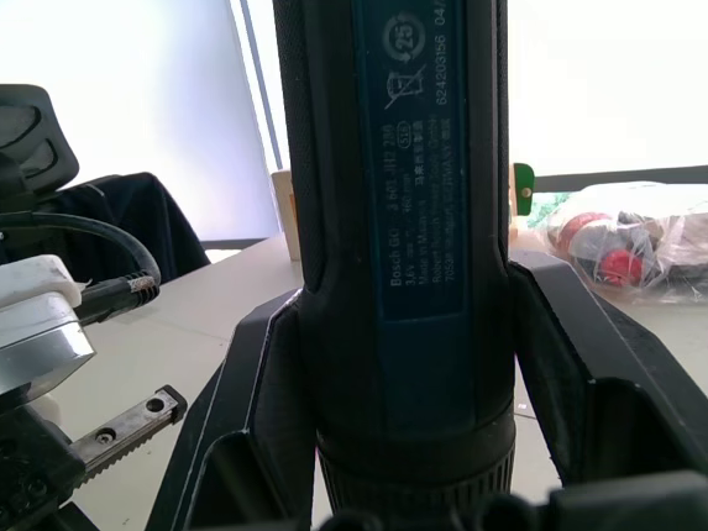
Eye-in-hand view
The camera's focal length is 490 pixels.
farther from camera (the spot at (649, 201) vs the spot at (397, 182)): the spot at (649, 201)
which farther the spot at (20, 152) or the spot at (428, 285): the spot at (20, 152)
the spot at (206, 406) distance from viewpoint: 0.063 meters
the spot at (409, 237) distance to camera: 0.068 meters
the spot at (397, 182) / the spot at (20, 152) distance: 0.999 meters
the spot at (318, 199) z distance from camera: 0.069 meters
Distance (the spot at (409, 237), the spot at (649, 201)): 0.509 meters
